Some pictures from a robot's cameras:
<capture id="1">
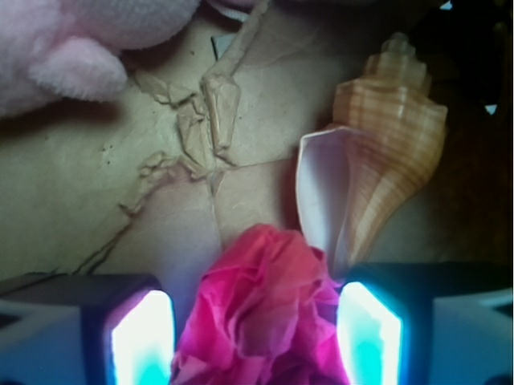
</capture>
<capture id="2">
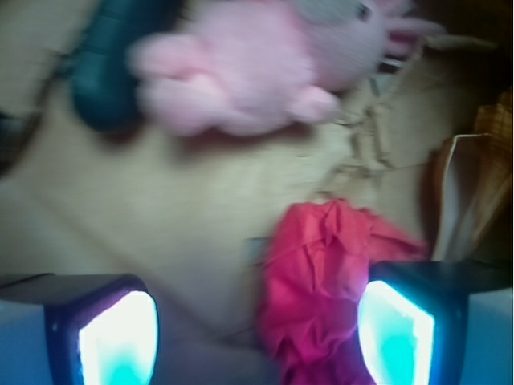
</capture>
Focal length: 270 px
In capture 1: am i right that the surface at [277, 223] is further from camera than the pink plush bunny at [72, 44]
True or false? True
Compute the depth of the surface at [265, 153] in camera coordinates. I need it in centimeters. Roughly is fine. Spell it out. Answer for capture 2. Eleven centimetres
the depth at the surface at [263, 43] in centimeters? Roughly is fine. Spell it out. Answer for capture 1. Eight centimetres
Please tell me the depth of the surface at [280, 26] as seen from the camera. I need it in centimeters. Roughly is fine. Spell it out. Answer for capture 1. Eight centimetres
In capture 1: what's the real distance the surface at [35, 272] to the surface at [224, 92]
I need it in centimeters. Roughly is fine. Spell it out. Seven centimetres
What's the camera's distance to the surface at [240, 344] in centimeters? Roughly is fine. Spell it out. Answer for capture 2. Ten centimetres
